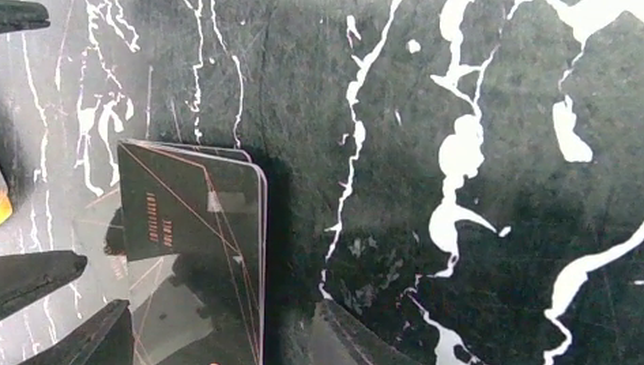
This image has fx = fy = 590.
> Looking at this photo, would you say the point at column 260, row 150 is nearer to the camera than the point at column 462, row 94? Reply YES or NO.
NO.
> what is distance of the point at column 290, row 326 to the camera
About 16.0 centimetres.
> Pick the nearer of the point at column 425, row 342 and the point at column 607, row 277.
The point at column 607, row 277 is closer to the camera.
